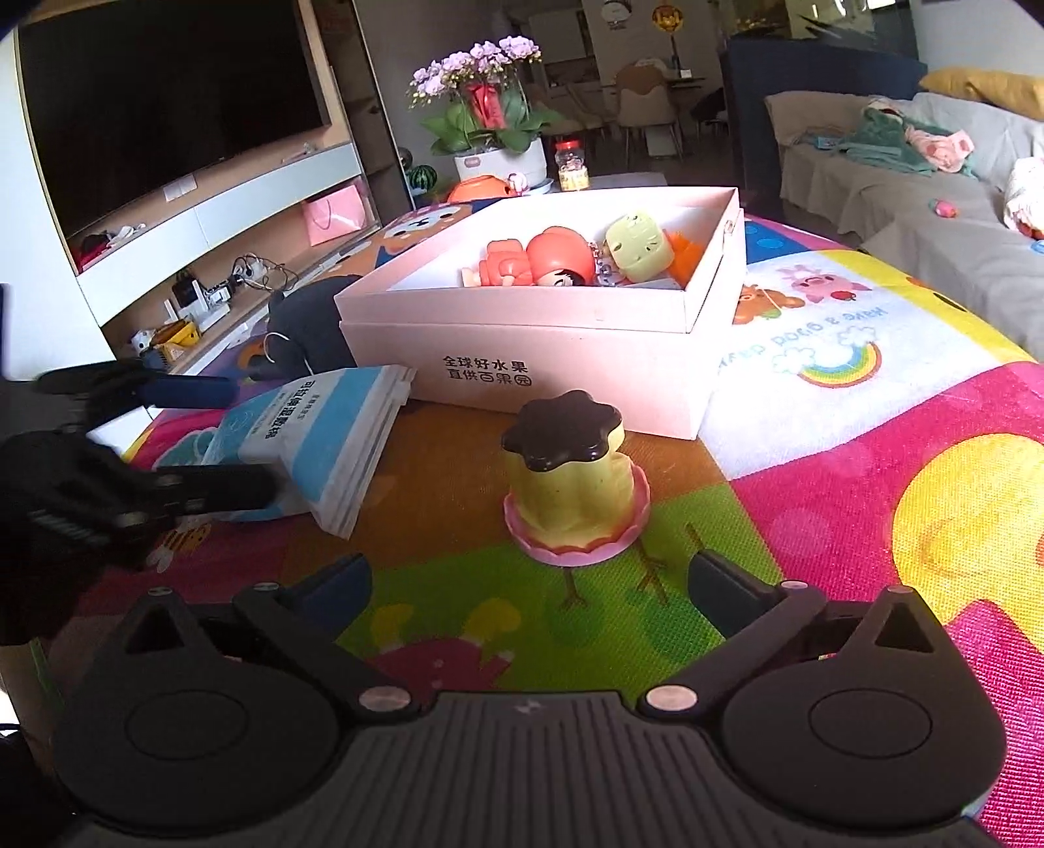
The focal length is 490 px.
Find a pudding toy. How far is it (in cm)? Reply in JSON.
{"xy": [571, 480], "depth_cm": 15.1}
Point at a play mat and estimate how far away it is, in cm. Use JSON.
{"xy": [881, 470], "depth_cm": 16.0}
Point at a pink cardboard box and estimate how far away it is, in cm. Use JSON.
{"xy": [555, 340], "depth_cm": 20.1}
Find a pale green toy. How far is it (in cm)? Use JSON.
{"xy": [637, 248], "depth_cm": 29.8}
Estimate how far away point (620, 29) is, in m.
3.773
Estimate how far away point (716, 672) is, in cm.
6.0
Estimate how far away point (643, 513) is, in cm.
16.9
